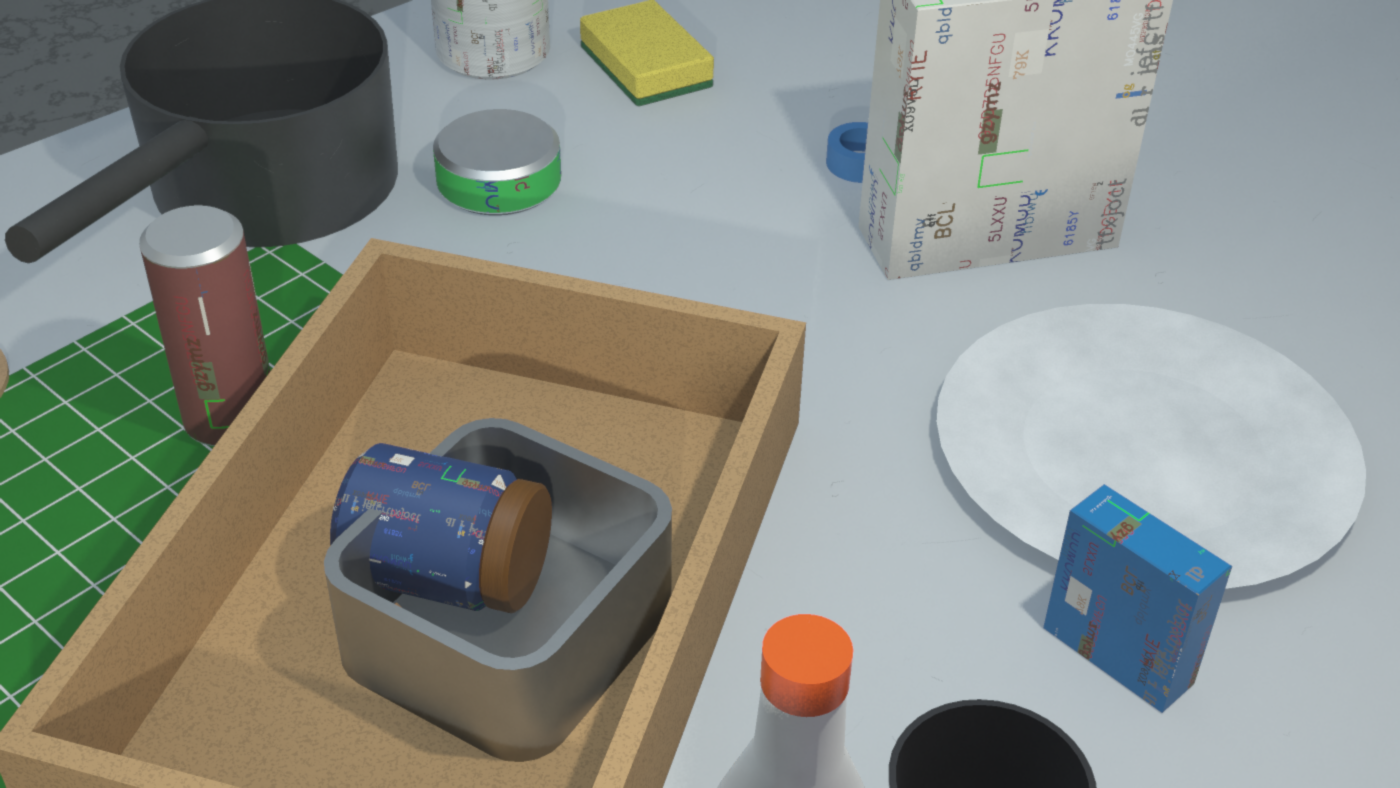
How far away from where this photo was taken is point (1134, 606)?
814 mm

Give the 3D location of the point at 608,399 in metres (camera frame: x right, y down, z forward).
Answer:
(-0.053, 0.003, 0.998)

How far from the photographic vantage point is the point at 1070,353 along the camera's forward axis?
102.8cm

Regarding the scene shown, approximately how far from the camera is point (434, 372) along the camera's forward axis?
1013 mm

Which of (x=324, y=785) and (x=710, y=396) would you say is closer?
(x=324, y=785)

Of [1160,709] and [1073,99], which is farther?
[1073,99]

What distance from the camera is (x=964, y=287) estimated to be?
42.92 inches

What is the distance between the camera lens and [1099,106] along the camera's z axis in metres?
1.04

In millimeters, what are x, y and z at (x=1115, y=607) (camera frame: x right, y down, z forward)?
(201, 103, 825)

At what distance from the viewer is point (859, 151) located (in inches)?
47.52

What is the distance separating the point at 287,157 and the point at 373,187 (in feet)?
0.25

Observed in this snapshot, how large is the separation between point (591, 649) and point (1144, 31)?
0.51 m

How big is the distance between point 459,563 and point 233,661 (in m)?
0.13

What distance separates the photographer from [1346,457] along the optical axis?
37.64 inches

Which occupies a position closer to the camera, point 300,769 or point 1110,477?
point 300,769

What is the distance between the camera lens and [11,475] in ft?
3.10

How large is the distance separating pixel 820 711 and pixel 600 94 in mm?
778
